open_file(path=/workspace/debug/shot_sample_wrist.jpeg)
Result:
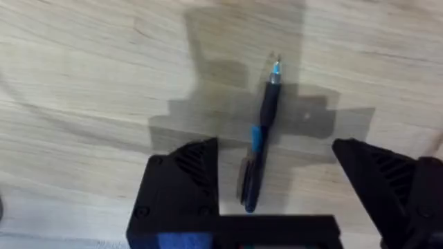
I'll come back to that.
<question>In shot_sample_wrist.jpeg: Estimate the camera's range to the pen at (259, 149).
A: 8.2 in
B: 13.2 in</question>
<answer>A: 8.2 in</answer>
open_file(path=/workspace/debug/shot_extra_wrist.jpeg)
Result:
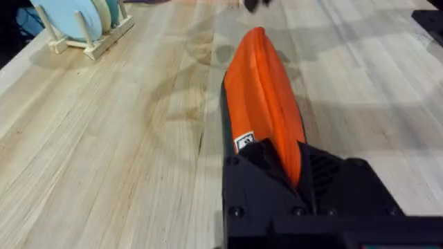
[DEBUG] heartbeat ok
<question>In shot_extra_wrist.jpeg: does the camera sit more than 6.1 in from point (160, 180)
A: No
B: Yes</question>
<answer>B: Yes</answer>
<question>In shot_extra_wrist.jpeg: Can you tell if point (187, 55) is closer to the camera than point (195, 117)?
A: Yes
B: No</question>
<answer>B: No</answer>
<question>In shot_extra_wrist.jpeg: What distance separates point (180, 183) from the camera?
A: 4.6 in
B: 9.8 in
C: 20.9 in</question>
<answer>B: 9.8 in</answer>
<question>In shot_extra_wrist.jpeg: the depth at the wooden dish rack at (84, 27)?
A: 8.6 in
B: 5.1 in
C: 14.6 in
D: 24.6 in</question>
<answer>C: 14.6 in</answer>
